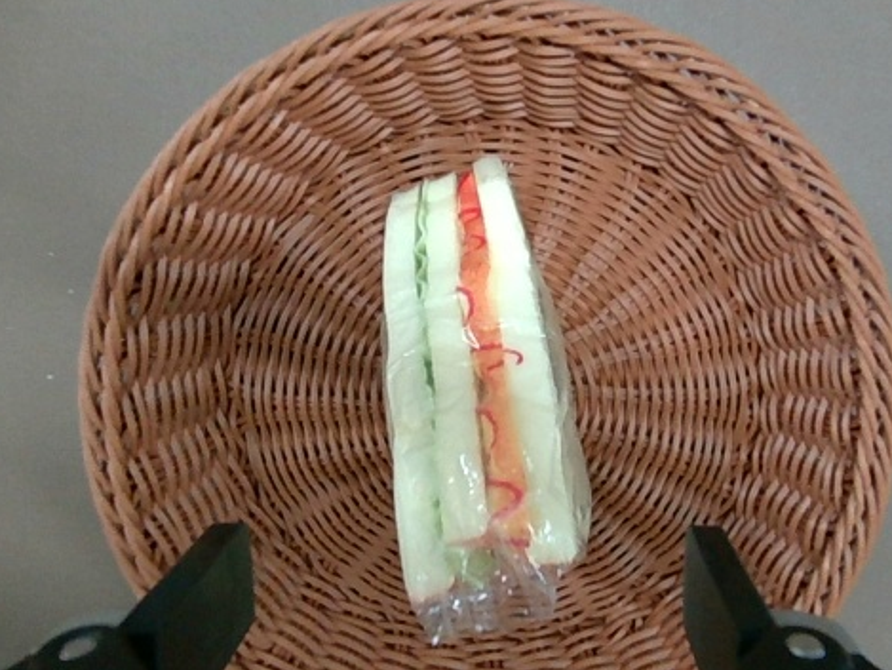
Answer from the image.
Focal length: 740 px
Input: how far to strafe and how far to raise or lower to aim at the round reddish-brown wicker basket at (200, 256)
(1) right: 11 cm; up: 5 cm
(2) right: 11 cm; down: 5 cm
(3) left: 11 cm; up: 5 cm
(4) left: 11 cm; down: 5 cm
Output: (3)
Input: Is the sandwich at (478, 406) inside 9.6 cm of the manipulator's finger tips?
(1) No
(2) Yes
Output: (2)
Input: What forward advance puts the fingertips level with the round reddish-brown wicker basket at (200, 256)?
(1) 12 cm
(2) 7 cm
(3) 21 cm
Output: (1)
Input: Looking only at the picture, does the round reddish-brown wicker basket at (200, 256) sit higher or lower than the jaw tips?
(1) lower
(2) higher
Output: (2)
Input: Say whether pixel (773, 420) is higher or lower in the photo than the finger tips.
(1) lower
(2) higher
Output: (2)
